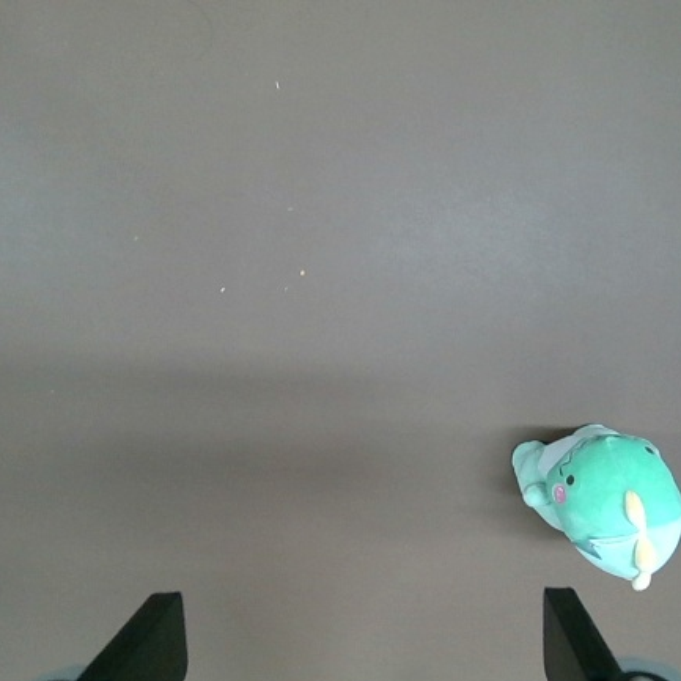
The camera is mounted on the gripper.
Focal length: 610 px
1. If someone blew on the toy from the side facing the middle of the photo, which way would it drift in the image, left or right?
Right.
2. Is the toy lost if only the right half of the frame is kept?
No.
